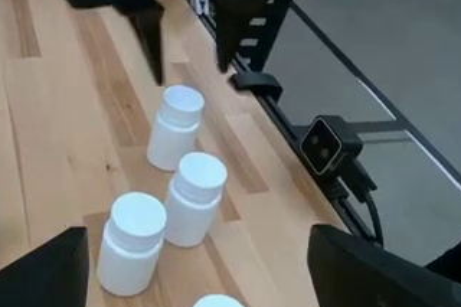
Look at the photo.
Checking: how far is the bottle at (134, 228) from my camera right now?
(A) 11 inches
(B) 22 inches
(C) 44 inches
(D) 88 inches
(A) 11 inches
